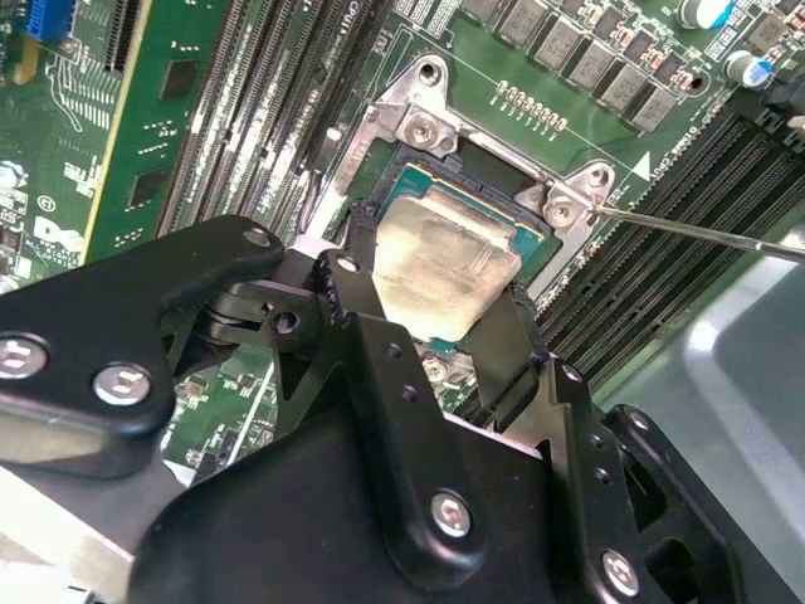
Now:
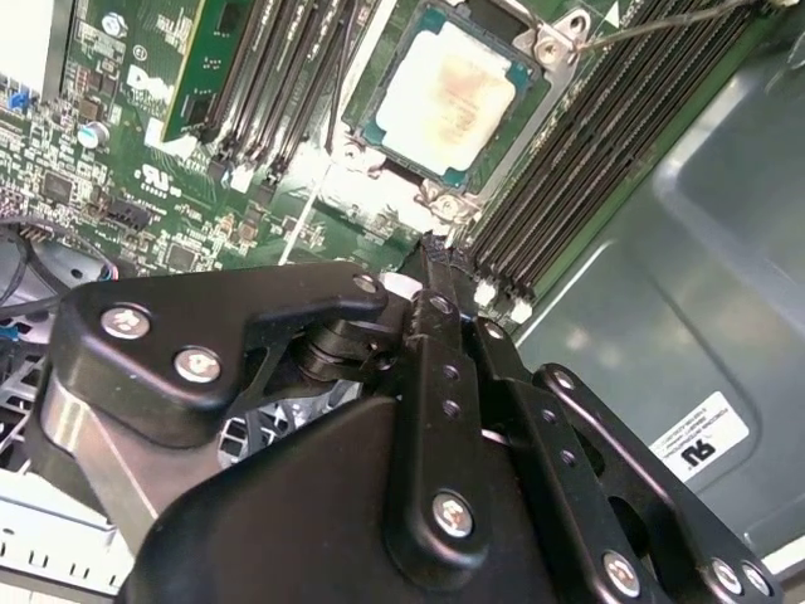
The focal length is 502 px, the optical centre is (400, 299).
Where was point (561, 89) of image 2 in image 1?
[576, 247]
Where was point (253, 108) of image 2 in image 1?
hidden
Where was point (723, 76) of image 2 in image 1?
[777, 234]
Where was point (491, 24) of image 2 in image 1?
[488, 177]
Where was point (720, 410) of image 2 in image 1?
out of view
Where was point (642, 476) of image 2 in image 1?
on the gripper
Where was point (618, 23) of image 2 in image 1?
[648, 176]
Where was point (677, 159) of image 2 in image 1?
[715, 322]
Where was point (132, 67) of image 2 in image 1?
[39, 218]
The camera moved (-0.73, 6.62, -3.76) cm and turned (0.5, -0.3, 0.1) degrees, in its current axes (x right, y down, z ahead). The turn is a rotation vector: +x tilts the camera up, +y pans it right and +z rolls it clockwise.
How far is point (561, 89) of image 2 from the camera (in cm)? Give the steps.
Same point in image 1: (576, 247)
Lens distortion: small
Corrected for the turn = (576, 247) rotated by (-0.5, 0.3, -0.1) degrees = (579, 251)
Disparity in y = 251 − 89 = 162 px
Pixels from centre = 251 − 299 = -48 px
Depth = (focal length × move down − pixels from centre × move ahead) / disparity = (502 × 6.62 − (-48) × (-3.76)) / 162 = (3323.24 − 180.48) / 162 = 3142.76 / 162 = 19.4 cm
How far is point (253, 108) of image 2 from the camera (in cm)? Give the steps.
Same point in image 1: hidden, so can't triangulate
Depth ≈ 19.5 cm
